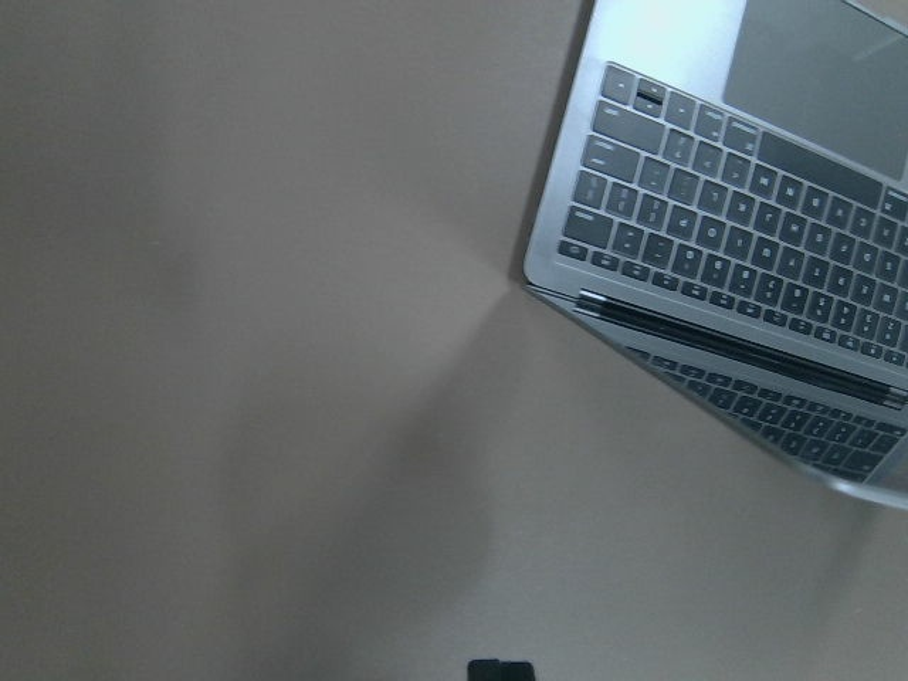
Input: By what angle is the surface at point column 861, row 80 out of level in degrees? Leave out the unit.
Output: 1
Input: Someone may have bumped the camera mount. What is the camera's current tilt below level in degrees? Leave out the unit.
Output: 73
